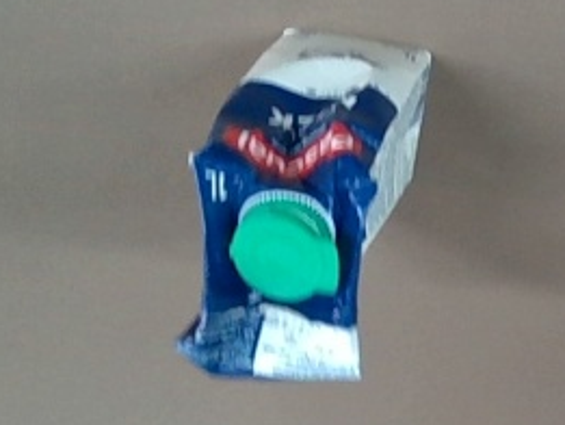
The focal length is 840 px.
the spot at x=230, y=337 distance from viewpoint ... 0.284 metres
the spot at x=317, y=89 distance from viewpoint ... 0.333 metres
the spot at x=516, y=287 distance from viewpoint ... 0.457 metres
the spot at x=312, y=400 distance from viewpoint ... 0.521 metres
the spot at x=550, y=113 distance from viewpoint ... 0.416 metres
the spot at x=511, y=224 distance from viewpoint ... 0.444 metres
